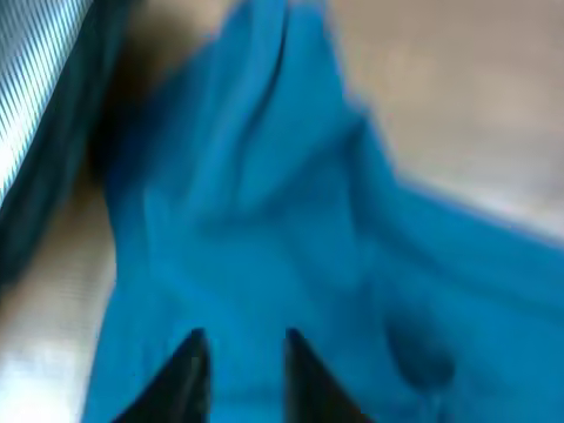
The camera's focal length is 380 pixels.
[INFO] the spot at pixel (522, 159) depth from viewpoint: 31.2 centimeters.
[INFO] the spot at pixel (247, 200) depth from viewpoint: 24.9 centimeters.
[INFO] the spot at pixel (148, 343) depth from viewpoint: 22.5 centimeters.
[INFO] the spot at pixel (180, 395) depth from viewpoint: 6.2 centimeters.
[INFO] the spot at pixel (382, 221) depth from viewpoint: 27.7 centimeters.
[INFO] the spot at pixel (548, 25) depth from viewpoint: 32.9 centimeters.
